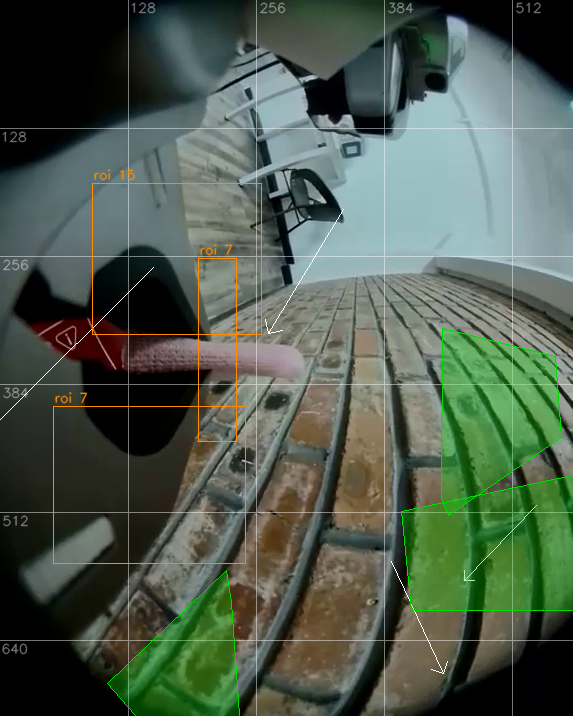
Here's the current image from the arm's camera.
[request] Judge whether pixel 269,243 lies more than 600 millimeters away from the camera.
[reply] yes
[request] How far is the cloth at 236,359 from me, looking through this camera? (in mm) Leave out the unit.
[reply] 99
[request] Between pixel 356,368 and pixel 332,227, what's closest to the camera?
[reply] pixel 356,368
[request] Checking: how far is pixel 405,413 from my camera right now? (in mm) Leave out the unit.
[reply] 159
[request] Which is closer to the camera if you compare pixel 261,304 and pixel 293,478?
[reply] pixel 293,478
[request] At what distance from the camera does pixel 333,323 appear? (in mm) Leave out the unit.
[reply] 438
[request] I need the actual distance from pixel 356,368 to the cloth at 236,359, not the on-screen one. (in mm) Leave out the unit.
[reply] 199
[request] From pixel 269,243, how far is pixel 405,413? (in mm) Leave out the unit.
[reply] 1663
